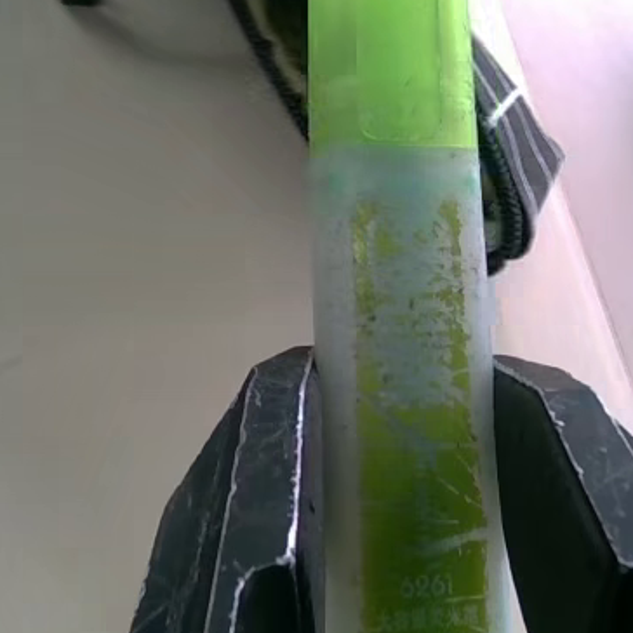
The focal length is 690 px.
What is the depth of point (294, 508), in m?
0.062
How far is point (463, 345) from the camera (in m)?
0.087
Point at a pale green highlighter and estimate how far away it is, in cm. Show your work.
Position in the image: (416, 557)
Opposite edges: (316, 328), (488, 321)
Size in the image = √((488 − 316)² + (328 − 321)²) = 172 px
Physical size ≈ 2.2 cm
Depth = focal length × physical size ÷ size in the image = 690 × 2.2 ÷ 172 = 8.8 cm
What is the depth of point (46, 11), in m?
0.174
